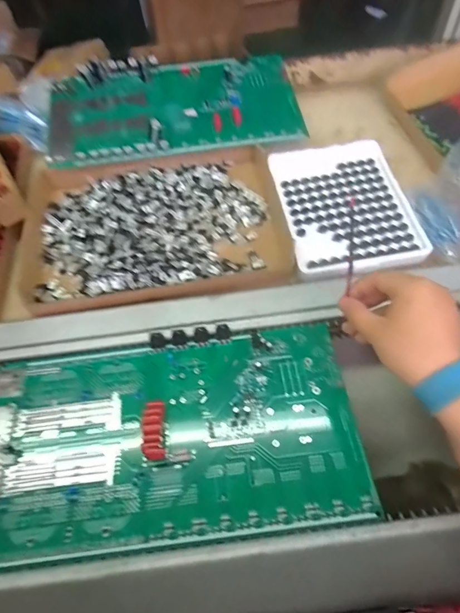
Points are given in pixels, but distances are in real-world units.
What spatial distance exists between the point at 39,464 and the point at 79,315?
0.15 meters

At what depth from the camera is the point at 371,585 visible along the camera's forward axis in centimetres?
26.4

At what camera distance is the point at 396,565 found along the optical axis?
267 mm

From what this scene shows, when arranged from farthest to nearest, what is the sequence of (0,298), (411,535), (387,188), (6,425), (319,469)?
(387,188) → (0,298) → (6,425) → (319,469) → (411,535)

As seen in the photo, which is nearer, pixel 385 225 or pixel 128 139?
pixel 385 225

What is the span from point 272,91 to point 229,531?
551 millimetres

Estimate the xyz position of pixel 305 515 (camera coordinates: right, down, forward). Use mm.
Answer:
(61, 170, 296)

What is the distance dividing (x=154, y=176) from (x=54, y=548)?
43.4 centimetres

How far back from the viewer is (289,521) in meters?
0.29

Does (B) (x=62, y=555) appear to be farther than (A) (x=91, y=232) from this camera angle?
No

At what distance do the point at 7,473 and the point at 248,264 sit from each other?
322 mm

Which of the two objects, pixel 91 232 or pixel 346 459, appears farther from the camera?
pixel 91 232

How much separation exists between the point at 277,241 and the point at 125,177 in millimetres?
236

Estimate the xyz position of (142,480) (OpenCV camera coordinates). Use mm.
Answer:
(-77, 152, 319)

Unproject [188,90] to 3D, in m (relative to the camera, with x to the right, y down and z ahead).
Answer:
(-0.065, -0.337, 0.570)

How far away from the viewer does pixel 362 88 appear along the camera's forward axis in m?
0.59

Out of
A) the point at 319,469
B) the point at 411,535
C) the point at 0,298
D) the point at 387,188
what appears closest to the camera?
the point at 411,535

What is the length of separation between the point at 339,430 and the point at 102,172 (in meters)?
0.46

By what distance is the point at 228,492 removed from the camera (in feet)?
1.01

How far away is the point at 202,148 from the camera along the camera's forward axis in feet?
1.67

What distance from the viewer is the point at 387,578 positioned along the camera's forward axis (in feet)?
0.87

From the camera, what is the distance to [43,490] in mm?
321

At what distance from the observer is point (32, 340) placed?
402mm
